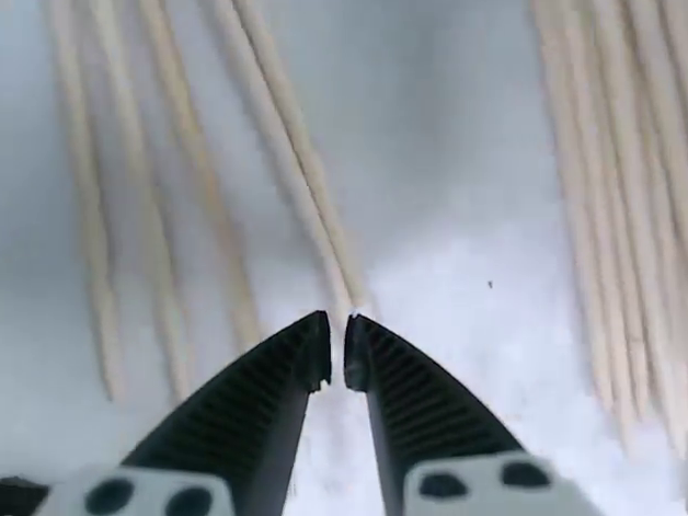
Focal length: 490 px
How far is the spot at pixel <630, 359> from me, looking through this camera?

About 0.168 m

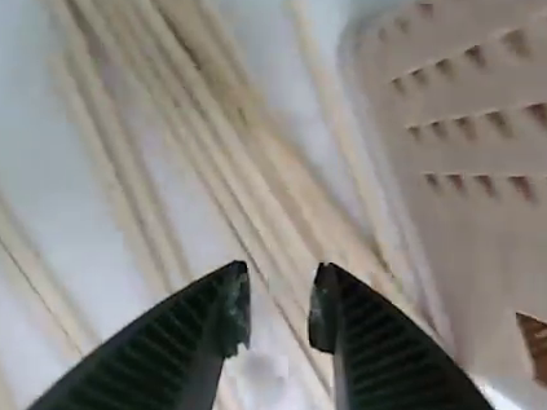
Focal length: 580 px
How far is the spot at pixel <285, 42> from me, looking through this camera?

About 0.204 m

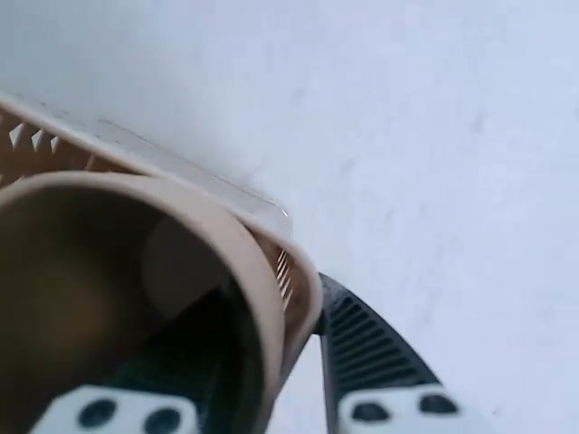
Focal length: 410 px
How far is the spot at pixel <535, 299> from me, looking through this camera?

About 0.288 m

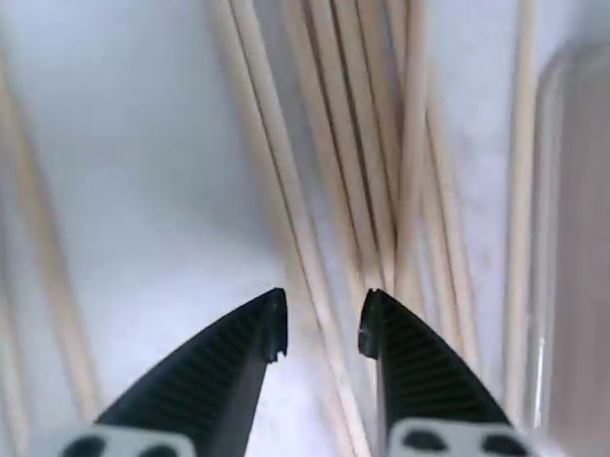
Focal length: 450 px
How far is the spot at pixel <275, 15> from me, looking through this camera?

About 0.134 m

